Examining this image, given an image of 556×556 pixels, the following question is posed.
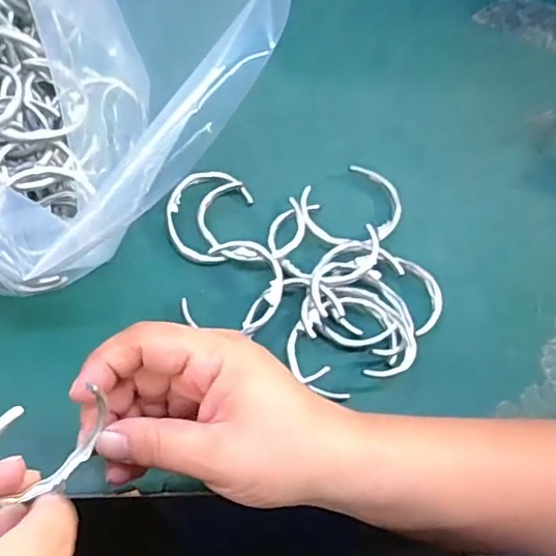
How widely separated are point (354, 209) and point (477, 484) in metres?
0.206

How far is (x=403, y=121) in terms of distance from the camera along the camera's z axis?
0.465 metres

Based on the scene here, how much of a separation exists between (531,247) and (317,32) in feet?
0.734

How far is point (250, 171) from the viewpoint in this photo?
16.62 inches

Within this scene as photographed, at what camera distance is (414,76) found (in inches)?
19.19

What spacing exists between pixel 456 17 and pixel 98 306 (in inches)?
14.09

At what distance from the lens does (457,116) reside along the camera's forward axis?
0.475 m

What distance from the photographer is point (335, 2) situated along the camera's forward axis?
516mm

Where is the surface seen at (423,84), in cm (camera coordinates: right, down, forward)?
(9.5, -13.5, 48.5)

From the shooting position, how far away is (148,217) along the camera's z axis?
1.262 ft

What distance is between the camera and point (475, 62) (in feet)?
1.637

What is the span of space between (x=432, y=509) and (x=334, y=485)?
4.2 cm

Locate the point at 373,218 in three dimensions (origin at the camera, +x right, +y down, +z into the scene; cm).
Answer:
(5.5, -3.5, 41.6)

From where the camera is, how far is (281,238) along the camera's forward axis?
39.6cm

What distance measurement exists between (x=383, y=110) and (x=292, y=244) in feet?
0.461

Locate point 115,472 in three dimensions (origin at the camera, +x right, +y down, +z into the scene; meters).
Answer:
(-0.072, 0.087, 0.244)

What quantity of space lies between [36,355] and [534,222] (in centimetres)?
33.2

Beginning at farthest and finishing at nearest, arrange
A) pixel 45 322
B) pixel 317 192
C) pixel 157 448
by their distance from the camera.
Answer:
1. pixel 317 192
2. pixel 45 322
3. pixel 157 448

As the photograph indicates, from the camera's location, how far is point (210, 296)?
369 mm

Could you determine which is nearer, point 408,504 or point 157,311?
point 408,504

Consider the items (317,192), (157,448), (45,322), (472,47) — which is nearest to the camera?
(157,448)

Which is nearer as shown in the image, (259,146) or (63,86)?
(63,86)

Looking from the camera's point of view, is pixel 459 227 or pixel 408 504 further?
pixel 459 227
